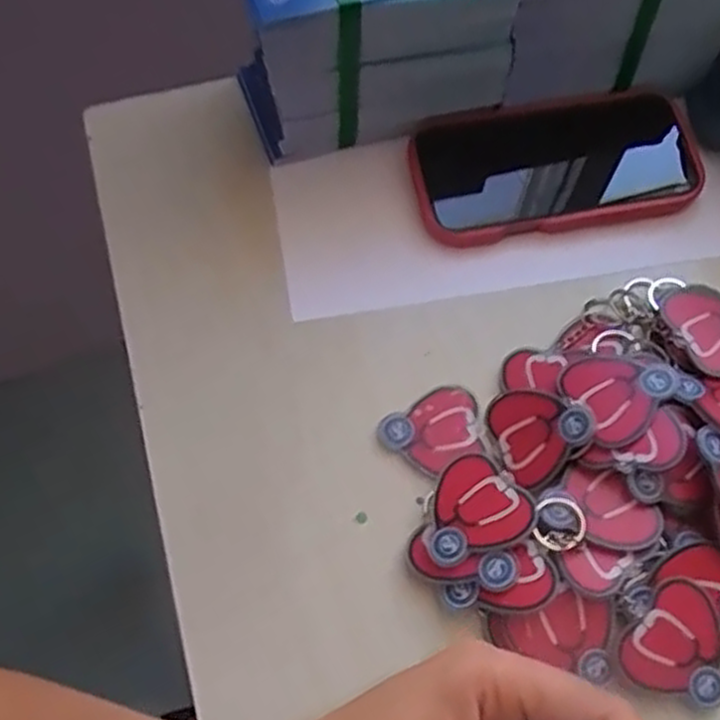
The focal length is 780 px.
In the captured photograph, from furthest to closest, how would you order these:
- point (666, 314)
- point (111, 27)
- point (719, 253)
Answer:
point (111, 27), point (719, 253), point (666, 314)

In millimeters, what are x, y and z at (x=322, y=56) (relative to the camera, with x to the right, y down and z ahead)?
(-19, -162, 423)

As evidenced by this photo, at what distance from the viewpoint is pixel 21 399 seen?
1184 millimetres

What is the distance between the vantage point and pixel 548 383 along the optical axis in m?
0.397

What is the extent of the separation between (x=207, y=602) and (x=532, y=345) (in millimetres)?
208

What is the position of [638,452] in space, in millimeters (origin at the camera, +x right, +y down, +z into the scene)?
(133, 44, 362)

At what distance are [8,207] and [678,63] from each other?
1014 millimetres

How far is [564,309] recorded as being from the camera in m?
0.427

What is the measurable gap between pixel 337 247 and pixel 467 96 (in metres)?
0.126

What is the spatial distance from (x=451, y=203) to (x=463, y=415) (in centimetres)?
21.8

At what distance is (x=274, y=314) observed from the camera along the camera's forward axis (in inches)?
17.05

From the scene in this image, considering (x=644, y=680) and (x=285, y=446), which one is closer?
(x=644, y=680)

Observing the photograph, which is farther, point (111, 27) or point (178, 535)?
point (111, 27)

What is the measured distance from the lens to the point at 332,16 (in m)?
0.402

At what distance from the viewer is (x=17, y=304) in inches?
52.87

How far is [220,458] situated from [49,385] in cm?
88.4

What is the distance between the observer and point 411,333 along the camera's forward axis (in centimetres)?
42.6

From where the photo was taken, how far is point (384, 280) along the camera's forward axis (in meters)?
0.442

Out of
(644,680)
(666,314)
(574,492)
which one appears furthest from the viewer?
(666,314)

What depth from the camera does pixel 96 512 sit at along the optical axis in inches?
44.75

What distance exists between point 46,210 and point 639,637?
1143 millimetres

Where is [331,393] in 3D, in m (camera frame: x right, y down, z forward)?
(-0.014, 0.018, 0.413)

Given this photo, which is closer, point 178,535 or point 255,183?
point 178,535
